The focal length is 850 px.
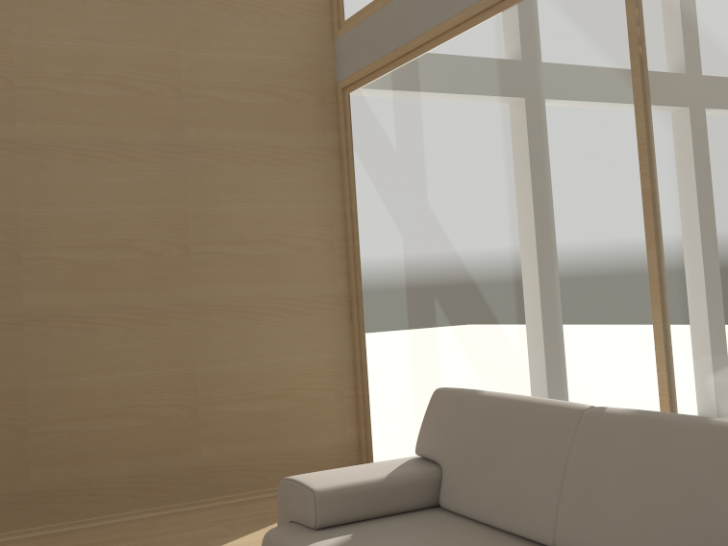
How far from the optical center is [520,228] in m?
4.21

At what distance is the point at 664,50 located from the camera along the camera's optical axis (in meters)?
3.34

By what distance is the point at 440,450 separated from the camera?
10.6ft

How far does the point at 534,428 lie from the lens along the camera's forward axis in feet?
9.28

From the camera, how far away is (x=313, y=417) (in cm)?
561

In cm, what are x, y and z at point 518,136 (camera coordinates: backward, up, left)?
(-418, 67, -76)

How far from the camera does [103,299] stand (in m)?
5.01

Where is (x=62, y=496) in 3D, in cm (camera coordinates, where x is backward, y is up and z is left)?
(-485, -128, 172)

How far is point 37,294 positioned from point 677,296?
3.43 metres

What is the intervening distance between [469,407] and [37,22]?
3500 millimetres

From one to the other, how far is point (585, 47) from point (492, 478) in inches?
76.9

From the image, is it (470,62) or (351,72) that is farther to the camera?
(351,72)

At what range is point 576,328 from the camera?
3.90 m

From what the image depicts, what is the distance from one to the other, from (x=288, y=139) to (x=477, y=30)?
1.67 m

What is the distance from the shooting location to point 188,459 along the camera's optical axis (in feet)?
17.1

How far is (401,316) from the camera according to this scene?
5258 millimetres

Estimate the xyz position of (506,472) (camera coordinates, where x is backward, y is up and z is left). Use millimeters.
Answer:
(-2868, -659, -470)

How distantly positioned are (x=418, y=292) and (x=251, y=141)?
150 cm

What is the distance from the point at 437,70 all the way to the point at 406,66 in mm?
340

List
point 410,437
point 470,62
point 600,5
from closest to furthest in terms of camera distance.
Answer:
1. point 600,5
2. point 470,62
3. point 410,437

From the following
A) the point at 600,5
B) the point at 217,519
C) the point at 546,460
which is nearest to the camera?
the point at 546,460

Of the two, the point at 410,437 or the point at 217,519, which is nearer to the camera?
the point at 217,519
